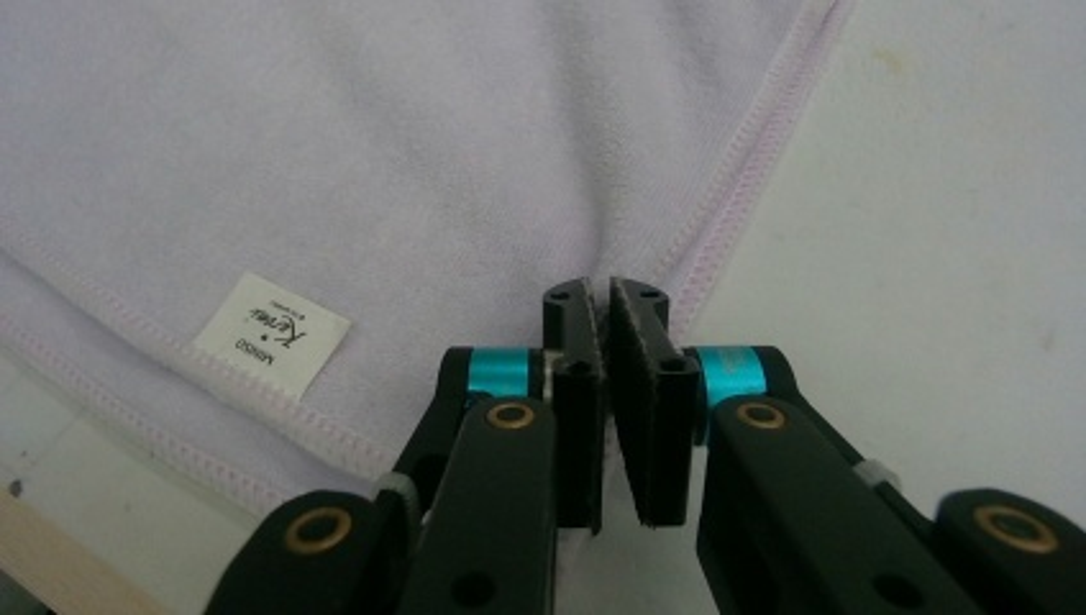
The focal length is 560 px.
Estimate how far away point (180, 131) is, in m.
0.16
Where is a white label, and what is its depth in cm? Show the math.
Position in the image: (272, 334)
Endpoints: (247, 376), (293, 296)
Apparent size = sqrt((293 - 247)**2 + (376 - 296)**2) = 92 px
Actual size ~ 2.0 cm
Depth = focal length * actual size / apparent size = 560 * 2.0 / 92 = 12.2 cm
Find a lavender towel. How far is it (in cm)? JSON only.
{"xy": [385, 155], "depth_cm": 14.6}
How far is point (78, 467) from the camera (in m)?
0.11
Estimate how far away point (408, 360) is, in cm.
11.9
